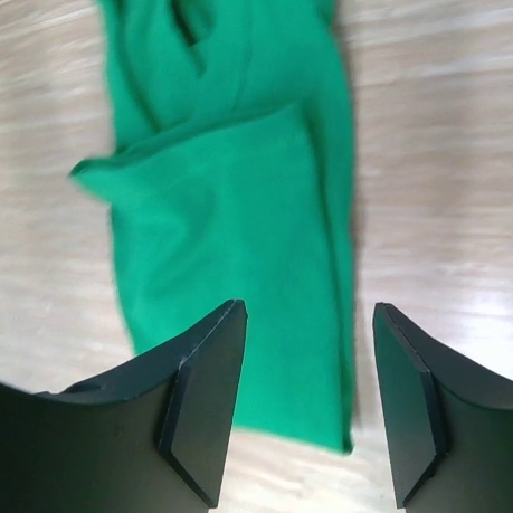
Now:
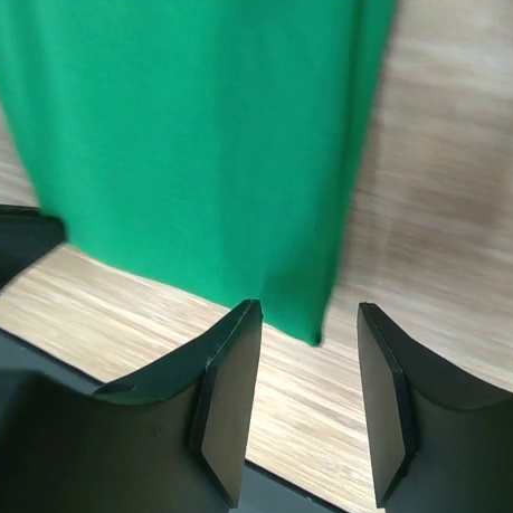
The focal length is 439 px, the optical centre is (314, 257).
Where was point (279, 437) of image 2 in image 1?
out of view
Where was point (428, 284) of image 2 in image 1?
out of view
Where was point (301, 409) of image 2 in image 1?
out of view
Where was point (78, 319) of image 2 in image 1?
out of view
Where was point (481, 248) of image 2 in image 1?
out of view
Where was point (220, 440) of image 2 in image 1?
on the gripper
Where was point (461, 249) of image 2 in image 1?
out of view
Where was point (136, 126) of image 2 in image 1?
out of view
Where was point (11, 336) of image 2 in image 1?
out of view
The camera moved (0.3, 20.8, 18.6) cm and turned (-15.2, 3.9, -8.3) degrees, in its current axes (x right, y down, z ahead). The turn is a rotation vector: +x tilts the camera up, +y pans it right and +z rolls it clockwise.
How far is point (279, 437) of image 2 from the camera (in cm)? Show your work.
Match in image 1: out of view, so can't triangulate
Depth by eye ≈ 22.7 cm
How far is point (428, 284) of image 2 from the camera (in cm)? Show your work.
Match in image 1: out of view, so can't triangulate
Depth by eye ≈ 15.4 cm
